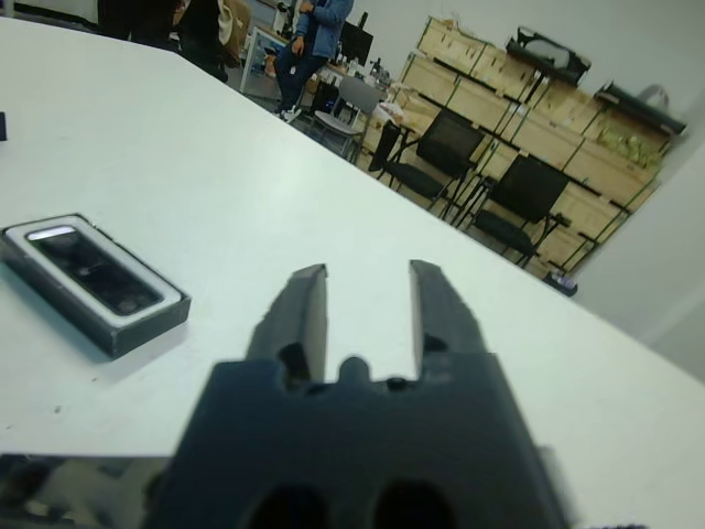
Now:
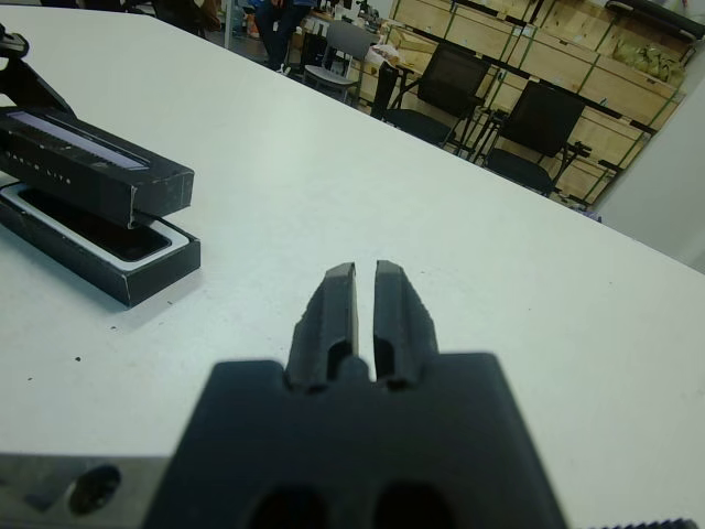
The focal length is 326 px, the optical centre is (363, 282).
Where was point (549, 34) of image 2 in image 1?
[540, 115]
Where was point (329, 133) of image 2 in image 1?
[328, 191]
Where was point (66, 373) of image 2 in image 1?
[45, 423]
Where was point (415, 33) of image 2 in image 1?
[420, 97]
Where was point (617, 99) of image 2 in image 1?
[598, 179]
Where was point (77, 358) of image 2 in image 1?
[57, 409]
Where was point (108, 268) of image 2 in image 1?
[99, 323]
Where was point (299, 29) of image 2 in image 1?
[314, 75]
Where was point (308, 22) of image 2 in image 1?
[324, 72]
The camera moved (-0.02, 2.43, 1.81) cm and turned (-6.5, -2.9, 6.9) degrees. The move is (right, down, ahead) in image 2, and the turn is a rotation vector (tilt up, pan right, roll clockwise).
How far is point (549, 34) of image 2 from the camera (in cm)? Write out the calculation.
Same point in image 1: (540, 115)
Lens distortion: small
With the camera's turn undone = (540, 115) rotated by (6.5, 2.9, -6.9) degrees = (550, 35)
Shift in x = 550 - 549 = 1 px, too small to triangulate
Depth ≈ 309.4 cm
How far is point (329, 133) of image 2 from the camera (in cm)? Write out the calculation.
Same point in image 1: (328, 191)
Lens distortion: small
With the camera's turn undone = (328, 191) rotated by (6.5, 2.9, -6.9) degrees = (330, 154)
Shift in y = 154 - 133 = 21 px
Pixels from centre = 154 - 282 = -128 px
Depth = (focal length · move down - pixels from centre · move ahead) / shift = (326 · 2.43 - (-128) · 1.81) / 21 = (792.18 - (-231.68)) / 21 = 1023.86 / 21 = 48.8 cm
